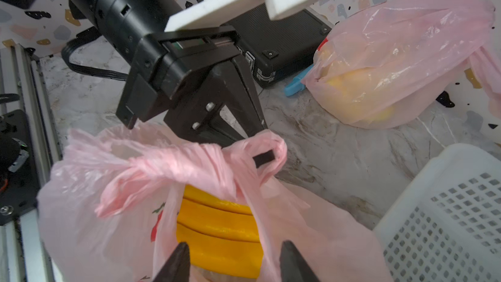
Input: Tell me how far the end effector's fingertips are from the white basket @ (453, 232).
Output: roughly 398mm
